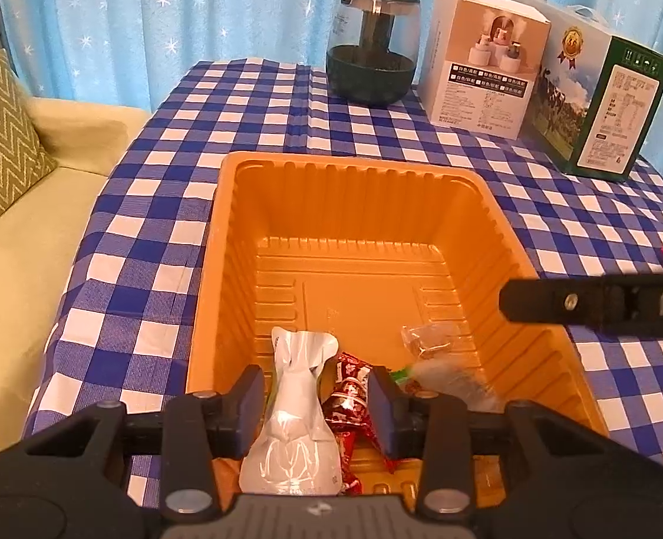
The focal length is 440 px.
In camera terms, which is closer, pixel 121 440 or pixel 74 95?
pixel 121 440

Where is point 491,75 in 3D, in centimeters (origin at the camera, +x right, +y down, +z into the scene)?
(21.2, -25.4, 51.4)

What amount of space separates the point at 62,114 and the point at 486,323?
1068 mm

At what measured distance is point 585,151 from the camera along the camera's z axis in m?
0.50

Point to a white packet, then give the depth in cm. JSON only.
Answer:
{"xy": [298, 414], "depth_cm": 22.4}

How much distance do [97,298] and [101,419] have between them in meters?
0.24

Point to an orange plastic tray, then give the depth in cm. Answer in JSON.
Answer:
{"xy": [360, 202], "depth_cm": 35.1}

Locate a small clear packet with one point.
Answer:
(428, 338)

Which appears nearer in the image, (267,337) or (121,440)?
(121,440)

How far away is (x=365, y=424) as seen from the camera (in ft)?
0.78

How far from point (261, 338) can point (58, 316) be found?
0.531 feet

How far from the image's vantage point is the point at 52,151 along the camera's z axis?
949 millimetres

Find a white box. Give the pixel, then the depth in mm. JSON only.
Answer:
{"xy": [487, 61], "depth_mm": 501}

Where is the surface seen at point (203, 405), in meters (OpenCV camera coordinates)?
(-0.029, 0.030, 0.093)

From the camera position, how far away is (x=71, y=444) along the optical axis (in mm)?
75

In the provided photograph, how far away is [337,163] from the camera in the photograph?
337mm

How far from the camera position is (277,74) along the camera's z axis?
2.096 ft

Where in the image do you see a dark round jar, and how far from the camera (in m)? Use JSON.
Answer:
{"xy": [372, 49], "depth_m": 0.542}

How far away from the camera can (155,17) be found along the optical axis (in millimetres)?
819

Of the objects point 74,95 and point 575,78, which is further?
point 74,95

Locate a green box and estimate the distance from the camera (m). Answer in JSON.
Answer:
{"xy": [607, 102], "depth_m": 0.448}

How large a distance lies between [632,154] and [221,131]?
555mm

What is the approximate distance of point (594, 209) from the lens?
0.47m
